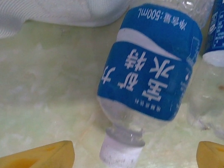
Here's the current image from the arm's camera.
the blue-labelled bottle at pixel (149, 71) distance along gripper axis (cm): 2
Cam view up-or-down from the gripper axis for the blue-labelled bottle at pixel (149, 71): up
